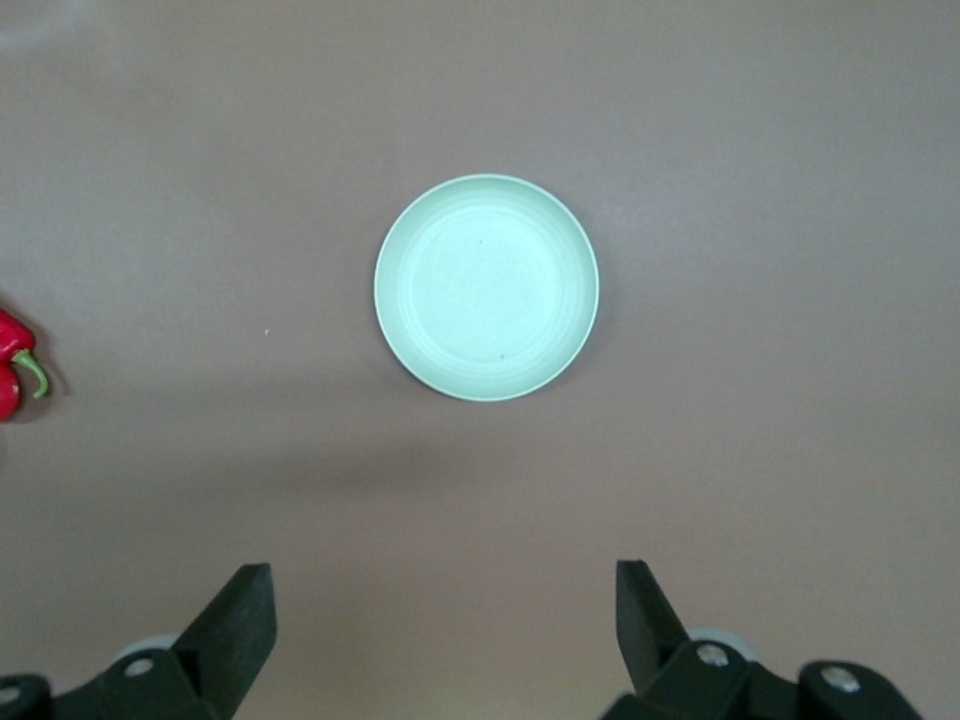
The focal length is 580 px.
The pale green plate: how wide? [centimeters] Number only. 22.7
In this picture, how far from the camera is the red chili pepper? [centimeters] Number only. 60.6
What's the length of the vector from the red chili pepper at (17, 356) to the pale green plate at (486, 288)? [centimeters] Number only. 50.0
